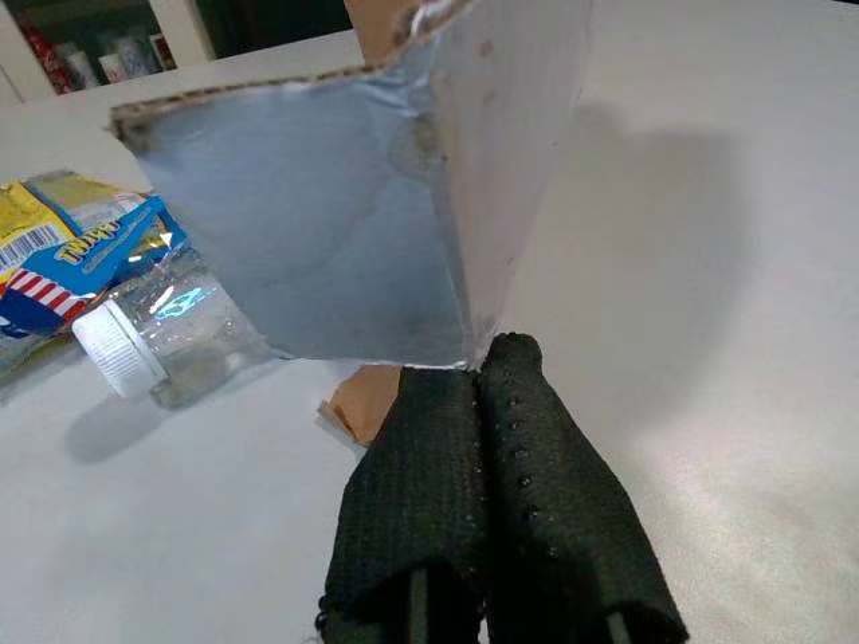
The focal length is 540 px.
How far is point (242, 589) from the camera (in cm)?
12.9
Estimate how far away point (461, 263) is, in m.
0.066
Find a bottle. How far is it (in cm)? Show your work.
Position in the image: (168, 336)
Edge pixels: (131, 280), (206, 392)
Size in the image = sqrt((206 - 131)^2 + (392 - 280)^2) = 135 px
Physical size ≈ 4.5 cm
Distance = focal length * physical size / size in the image = 540 * 4.5 / 135 = 18.0 cm
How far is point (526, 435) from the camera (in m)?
0.067
